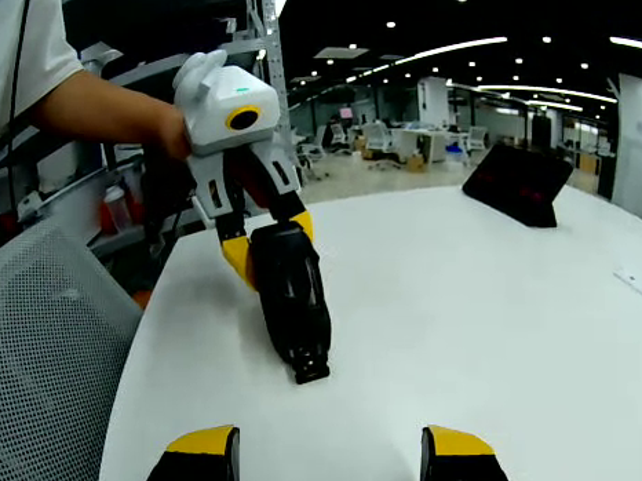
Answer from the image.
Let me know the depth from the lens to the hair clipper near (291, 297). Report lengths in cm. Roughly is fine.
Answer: about 18 centimetres
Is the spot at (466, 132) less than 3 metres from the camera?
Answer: no
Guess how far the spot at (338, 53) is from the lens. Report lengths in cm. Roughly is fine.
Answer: about 428 centimetres
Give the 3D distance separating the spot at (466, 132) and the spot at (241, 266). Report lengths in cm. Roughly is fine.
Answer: about 529 centimetres
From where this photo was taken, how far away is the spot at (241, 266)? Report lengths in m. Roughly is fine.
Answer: about 0.23 metres
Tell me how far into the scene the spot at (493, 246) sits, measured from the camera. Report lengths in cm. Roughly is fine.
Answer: about 33 centimetres
